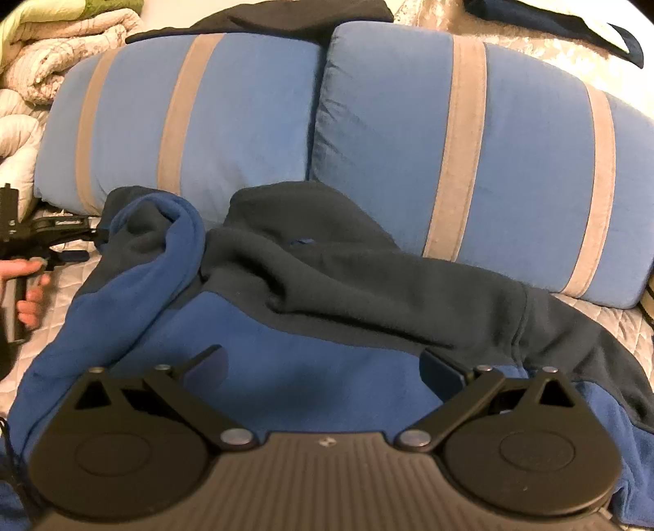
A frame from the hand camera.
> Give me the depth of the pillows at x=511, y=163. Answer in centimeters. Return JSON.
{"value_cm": 28.9}
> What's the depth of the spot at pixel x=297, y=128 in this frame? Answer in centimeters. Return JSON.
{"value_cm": 35.6}
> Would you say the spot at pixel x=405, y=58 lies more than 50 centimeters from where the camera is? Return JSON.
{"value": false}
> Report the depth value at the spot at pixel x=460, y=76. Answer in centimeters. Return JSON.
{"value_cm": 27.7}
